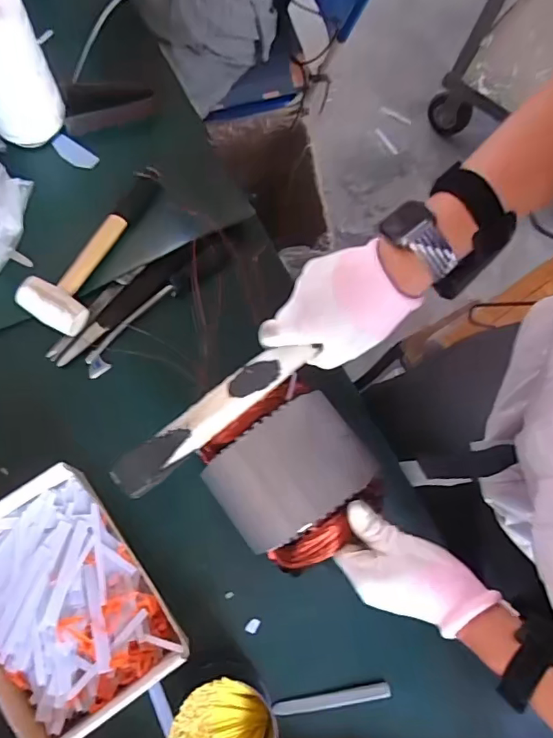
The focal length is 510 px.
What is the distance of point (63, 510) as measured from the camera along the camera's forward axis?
0.53m

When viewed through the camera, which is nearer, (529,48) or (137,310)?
(137,310)

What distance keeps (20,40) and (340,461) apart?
0.62 metres

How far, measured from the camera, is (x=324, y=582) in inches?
23.07

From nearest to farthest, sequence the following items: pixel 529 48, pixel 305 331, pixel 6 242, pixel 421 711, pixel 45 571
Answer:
1. pixel 305 331
2. pixel 45 571
3. pixel 421 711
4. pixel 6 242
5. pixel 529 48

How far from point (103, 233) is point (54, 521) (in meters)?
0.38

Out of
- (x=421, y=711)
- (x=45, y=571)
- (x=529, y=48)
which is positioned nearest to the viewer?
(x=45, y=571)

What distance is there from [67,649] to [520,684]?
40.5 cm

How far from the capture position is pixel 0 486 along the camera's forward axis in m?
0.56

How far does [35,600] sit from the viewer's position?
484mm

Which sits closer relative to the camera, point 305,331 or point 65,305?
point 305,331

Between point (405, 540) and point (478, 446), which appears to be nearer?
point (405, 540)

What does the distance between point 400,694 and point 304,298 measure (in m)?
0.45

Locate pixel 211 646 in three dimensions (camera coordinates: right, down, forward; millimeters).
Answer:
(-75, 316, 541)

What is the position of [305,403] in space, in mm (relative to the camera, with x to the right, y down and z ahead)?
(25, 38, 502)

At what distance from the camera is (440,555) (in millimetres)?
437

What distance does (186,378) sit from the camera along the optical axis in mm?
622

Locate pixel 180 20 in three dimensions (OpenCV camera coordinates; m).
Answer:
(-0.193, -0.657, 1.019)

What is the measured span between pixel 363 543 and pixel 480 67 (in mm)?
1721

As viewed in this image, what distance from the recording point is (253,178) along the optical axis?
3.859 ft

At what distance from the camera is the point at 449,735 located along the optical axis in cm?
55.3

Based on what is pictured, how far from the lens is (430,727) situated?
0.55m

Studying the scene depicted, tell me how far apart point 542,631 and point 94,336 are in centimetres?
54.8
